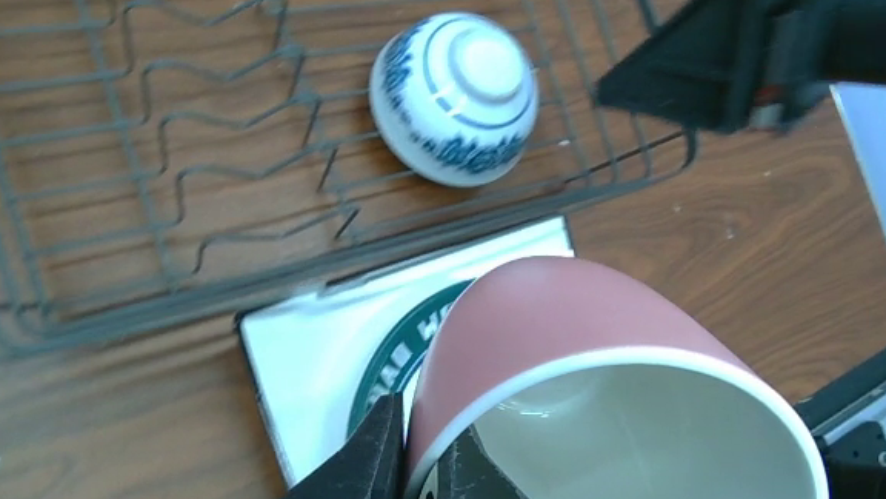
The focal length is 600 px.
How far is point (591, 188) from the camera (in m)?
0.488
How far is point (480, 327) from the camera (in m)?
0.128
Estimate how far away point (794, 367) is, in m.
0.556
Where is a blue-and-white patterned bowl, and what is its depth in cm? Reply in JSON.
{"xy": [452, 80], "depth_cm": 36.5}
